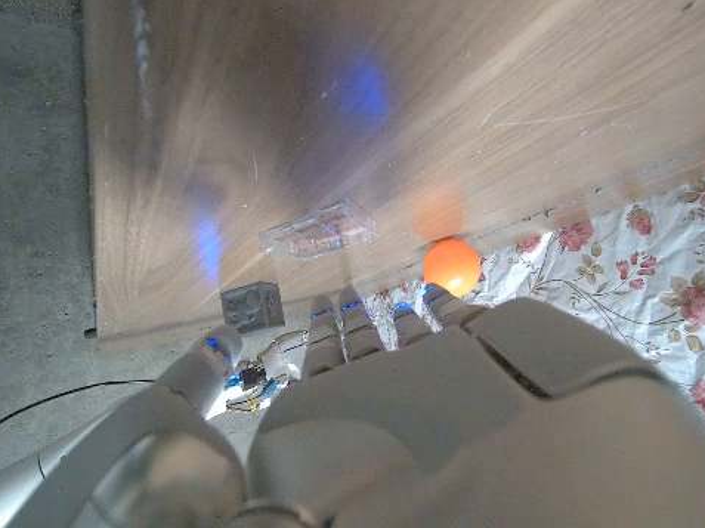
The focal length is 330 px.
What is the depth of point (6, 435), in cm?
72.9
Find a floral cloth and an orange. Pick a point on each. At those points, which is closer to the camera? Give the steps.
Floral cloth: at (695, 271), depth: about 50.5 cm
Orange: at (451, 259), depth: about 41.8 cm
Depths: 41.8 < 50.5
Answer: orange
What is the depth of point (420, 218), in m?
0.31
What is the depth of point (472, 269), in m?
0.42
